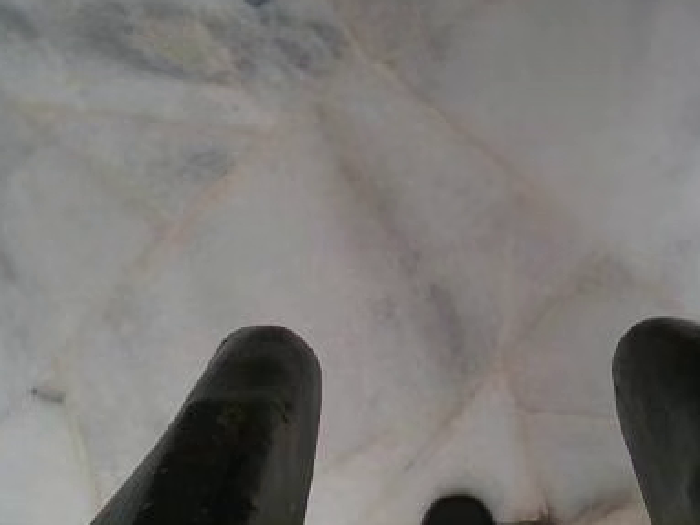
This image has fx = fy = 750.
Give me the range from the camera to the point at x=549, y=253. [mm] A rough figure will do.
664mm
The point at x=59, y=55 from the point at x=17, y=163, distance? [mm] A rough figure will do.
112mm
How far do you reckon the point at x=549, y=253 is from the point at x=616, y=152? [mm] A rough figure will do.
115mm
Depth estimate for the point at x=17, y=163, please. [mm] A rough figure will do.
745mm
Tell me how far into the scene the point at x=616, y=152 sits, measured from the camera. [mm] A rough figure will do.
677mm
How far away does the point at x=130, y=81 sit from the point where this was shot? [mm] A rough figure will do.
749mm
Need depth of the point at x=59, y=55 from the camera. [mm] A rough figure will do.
765mm
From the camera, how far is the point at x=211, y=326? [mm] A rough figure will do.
686mm
